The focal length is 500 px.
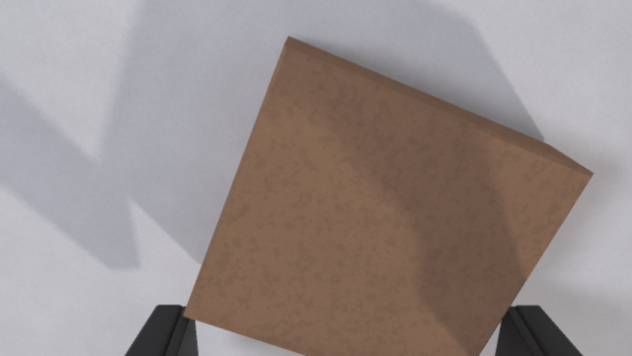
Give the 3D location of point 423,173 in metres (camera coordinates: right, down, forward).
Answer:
(0.021, -0.001, 0.099)

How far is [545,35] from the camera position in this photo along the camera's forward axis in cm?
11.2

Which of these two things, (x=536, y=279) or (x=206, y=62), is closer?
(x=206, y=62)

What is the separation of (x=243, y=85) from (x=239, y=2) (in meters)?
0.02

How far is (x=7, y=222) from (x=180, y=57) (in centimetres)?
6.2

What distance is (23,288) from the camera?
0.13 metres

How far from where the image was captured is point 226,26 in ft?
0.36

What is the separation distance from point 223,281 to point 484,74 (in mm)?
74

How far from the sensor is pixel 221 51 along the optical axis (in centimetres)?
11.2

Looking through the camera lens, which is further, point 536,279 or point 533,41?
point 536,279

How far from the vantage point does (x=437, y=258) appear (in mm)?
106

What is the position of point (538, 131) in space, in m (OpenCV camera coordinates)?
(0.053, -0.011, 0.119)

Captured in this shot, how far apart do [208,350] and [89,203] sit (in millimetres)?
52

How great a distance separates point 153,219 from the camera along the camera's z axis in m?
0.13

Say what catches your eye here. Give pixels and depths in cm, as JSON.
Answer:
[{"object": "box", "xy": [377, 218], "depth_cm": 10.3}]

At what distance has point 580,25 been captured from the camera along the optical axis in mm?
111

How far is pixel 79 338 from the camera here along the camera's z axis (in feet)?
0.45
